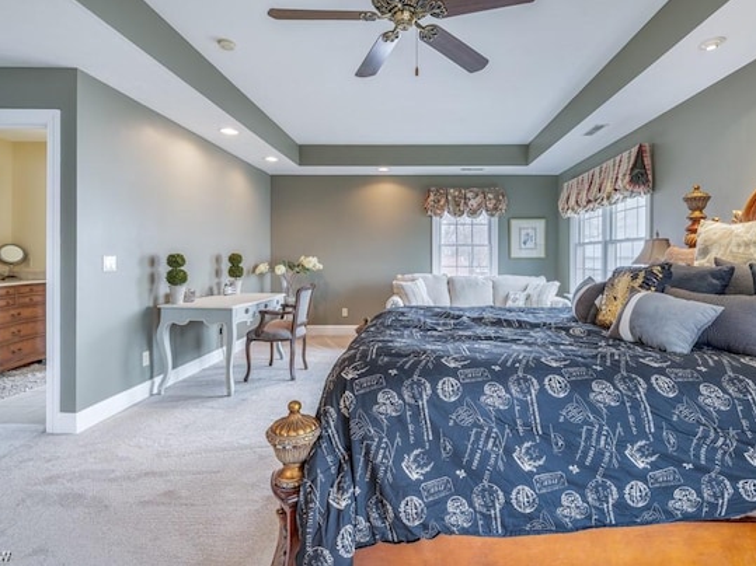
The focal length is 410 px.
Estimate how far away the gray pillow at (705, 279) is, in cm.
192.2
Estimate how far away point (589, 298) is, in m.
2.514
